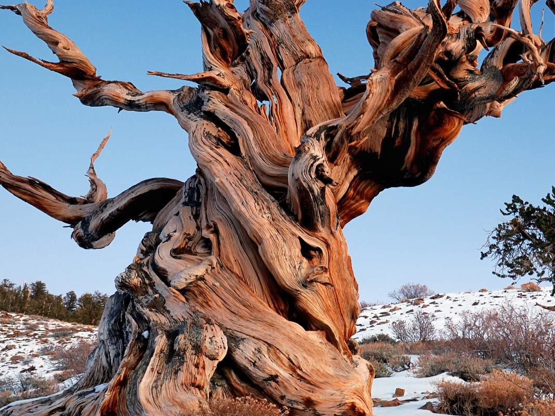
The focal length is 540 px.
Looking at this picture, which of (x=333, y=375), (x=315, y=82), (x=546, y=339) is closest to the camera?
(x=333, y=375)

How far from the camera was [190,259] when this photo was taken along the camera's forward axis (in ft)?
17.8

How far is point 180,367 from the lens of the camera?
14.7ft

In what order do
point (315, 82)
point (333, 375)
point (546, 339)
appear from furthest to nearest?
point (546, 339), point (315, 82), point (333, 375)

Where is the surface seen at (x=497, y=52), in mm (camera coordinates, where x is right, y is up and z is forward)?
(2470, 1744, 6167)

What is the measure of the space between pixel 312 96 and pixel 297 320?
276 centimetres

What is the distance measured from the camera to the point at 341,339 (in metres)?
5.28

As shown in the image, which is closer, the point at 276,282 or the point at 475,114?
the point at 276,282

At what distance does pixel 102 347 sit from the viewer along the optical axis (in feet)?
18.8

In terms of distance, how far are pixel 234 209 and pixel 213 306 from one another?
98 cm

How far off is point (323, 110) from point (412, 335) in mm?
10883

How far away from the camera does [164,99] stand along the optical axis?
21.4 feet

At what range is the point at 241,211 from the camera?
5295 millimetres

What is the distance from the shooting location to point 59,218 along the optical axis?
23.6 ft

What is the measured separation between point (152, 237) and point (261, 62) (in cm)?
259

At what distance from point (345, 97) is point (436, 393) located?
147 inches

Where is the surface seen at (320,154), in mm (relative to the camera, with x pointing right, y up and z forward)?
(404, 508, 5144)

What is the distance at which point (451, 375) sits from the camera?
810cm

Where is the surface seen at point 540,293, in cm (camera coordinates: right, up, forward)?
(1030, -338, 2140)

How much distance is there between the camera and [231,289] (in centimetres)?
519

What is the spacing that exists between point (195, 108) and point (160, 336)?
2.72 meters

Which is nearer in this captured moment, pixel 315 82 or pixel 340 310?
pixel 340 310
